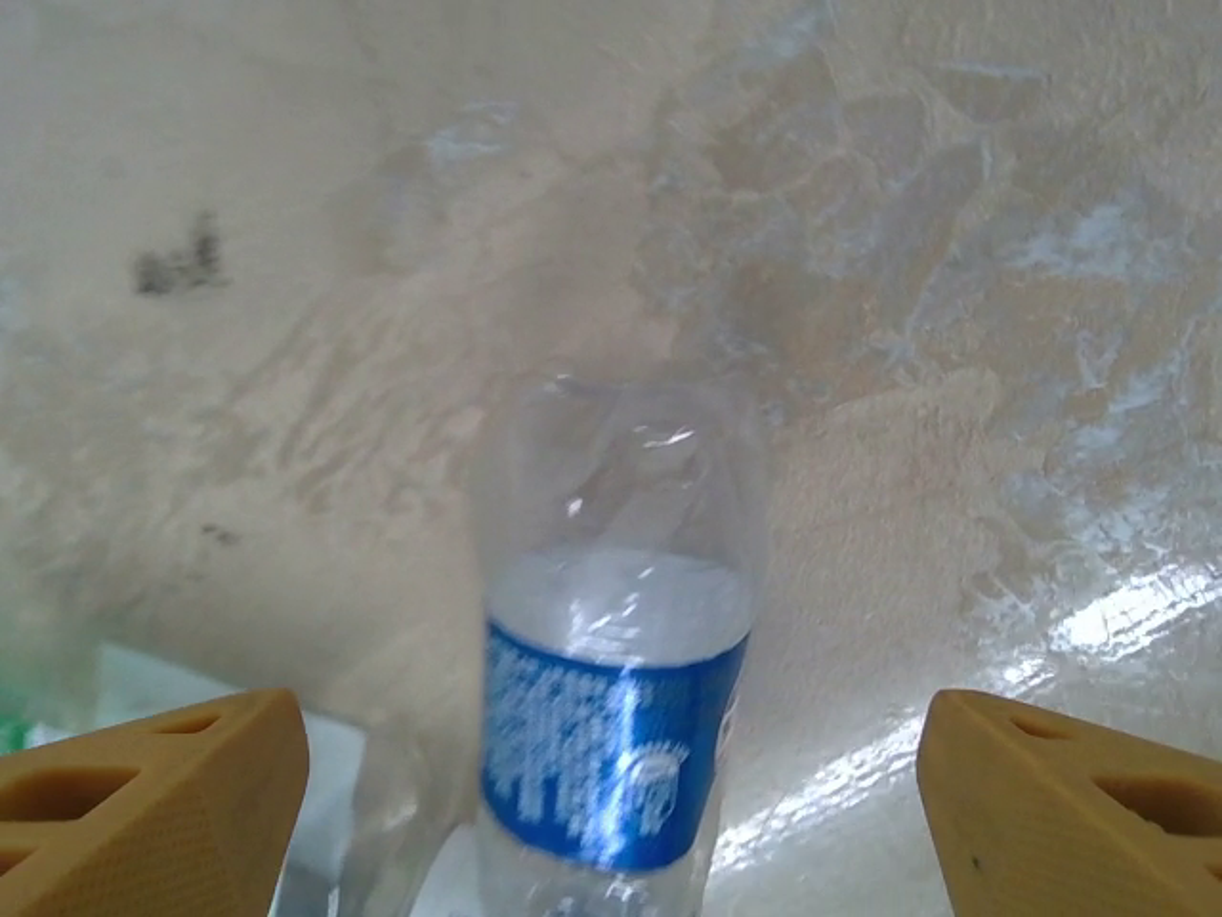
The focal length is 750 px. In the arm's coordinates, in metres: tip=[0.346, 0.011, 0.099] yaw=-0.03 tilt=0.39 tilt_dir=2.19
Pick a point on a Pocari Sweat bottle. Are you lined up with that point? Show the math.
Pocari Sweat bottle: pixel (617, 491)
Where the gripper would land: (664, 623)
Gap right in the image: about -0.009 m
Gap up in the image: about 0.022 m
Image right, in the arm's axes = (cos(yaw), sin(yaw)) = (cos(-0.03), sin(-0.03)) = (1.000, -0.030)
Image up, in the arm's axes = (-sin(yaw), cos(yaw)) = (0.030, 1.000)
Move = gap right * image right + gap up * image up = -0.009 * (1.000, -0.030) + 0.022 * (0.030, 1.000) = (-0.008, 0.022) m
New position = tip + move = (0.346, 0.011) + (-0.008, 0.022) = (0.338, 0.033) m
Distance to move = sqrt((-0.008)^2 + 0.022^2) = 0.023 m
Lined up (within 0.02 m)? 0.023 >= 0.02, so no
